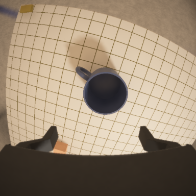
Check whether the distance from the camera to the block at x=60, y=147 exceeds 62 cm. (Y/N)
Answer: N
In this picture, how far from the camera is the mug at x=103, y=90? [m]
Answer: approx. 0.320 m
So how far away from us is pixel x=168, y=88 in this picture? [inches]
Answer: approx. 12.4 in
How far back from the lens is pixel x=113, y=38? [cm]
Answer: approx. 27.7 cm
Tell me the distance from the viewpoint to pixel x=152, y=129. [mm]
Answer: approx. 363 mm
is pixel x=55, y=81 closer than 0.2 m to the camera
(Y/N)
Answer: N
